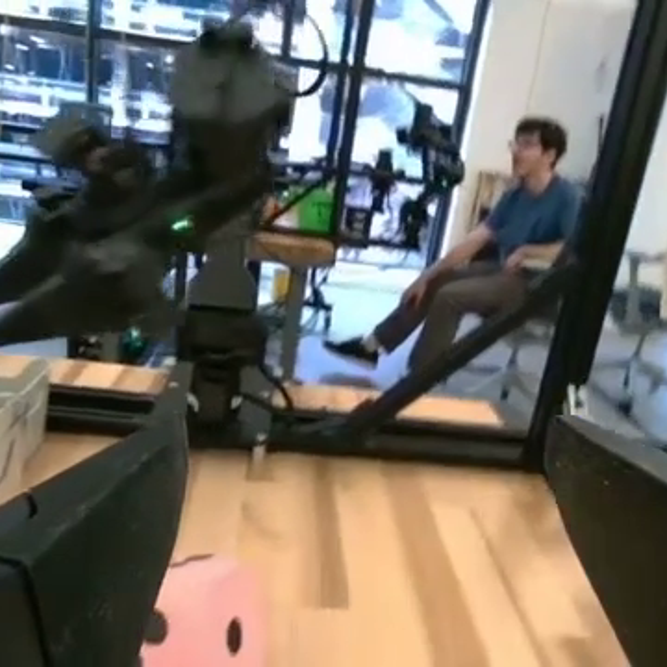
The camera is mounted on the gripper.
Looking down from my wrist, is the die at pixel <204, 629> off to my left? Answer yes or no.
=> yes
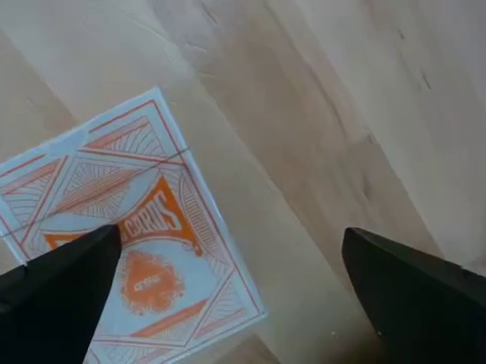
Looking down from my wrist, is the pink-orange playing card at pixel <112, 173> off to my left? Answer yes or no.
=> yes
